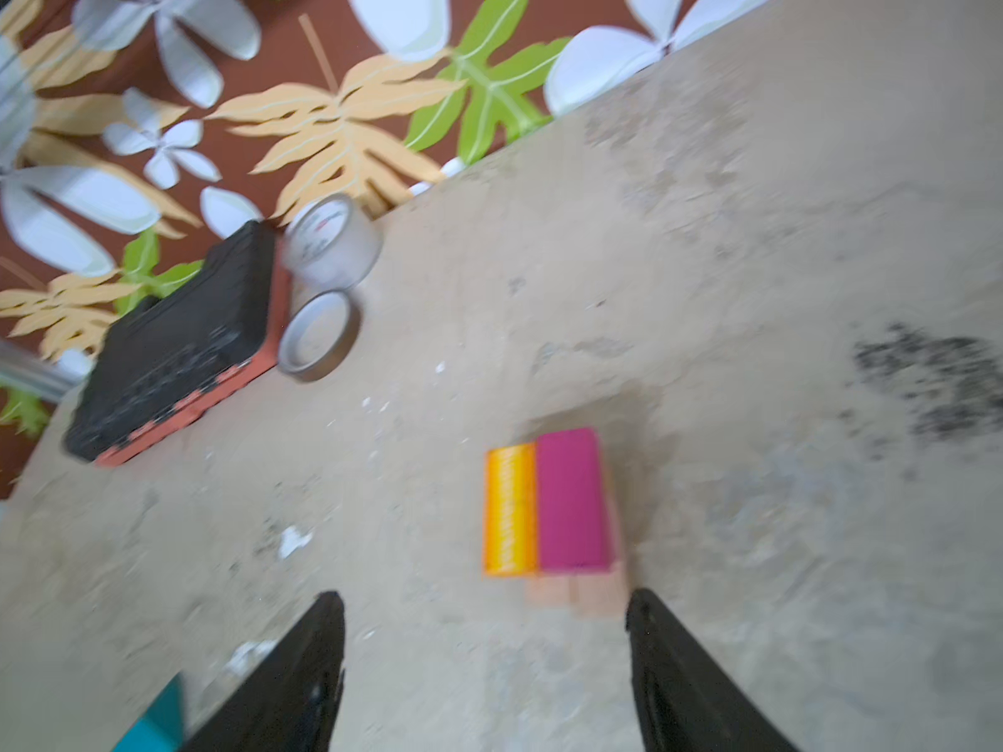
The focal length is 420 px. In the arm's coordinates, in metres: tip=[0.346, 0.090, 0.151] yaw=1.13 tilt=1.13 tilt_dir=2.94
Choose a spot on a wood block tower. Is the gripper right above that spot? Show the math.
Wood block tower: at (551, 504)
Going straight down, the gripper lands at: (615, 650)
Gap right in the image ≈ -0.009 m
Gap up in the image ≈ 0.052 m
Image right, in the arm's axes = (cos(yaw), sin(yaw)) = (cos(1.13), sin(1.13)) = (0.427, 0.904)
Image up, in the arm's axes = (-sin(yaw), cos(yaw)) = (-0.904, 0.427)
Move = gap right × image right + gap up × image up = -0.009 × (0.427, 0.904) + 0.052 × (-0.904, 0.427) = (-0.051, 0.014) m
Target = tip + move = (0.346, 0.090) + (-0.051, 0.014) = (0.295, 0.104) m
Length of the move = √((-0.051)² + 0.014²) = 0.053 m
Lined up (within 0.02 m)? 0.053 ≥ 0.02, so no
